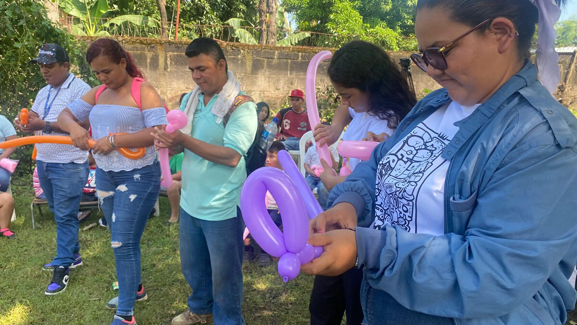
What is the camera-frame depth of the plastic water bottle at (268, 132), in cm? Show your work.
Edge pixels: (276, 117), (262, 150)
Real size parallel to the image plane ≈ 27.2 cm
Apparent size = √((276 - 262)² + (150 - 117)²) = 36 px
Focal length ≈ 390 px
Distance from the camera = focal length · real size / apparent size = 390 · 27.2 / 36 = 294.7 cm
